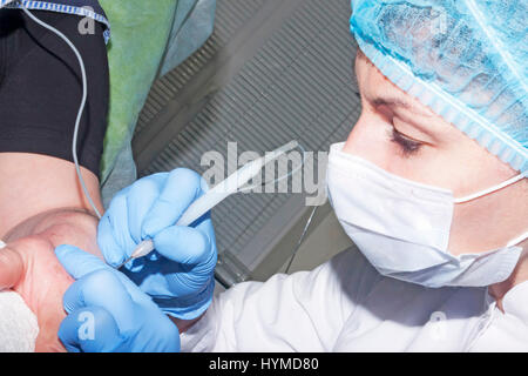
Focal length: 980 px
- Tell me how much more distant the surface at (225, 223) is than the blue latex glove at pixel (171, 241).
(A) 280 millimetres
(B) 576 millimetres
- (A) 280 millimetres
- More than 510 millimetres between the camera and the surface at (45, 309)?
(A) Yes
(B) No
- (A) Yes
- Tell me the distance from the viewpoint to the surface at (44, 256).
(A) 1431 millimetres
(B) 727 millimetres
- (B) 727 millimetres
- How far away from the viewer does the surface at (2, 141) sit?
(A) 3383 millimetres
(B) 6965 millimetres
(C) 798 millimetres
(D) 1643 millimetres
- (C) 798 millimetres
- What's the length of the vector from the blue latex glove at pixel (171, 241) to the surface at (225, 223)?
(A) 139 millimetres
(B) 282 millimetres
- (B) 282 millimetres
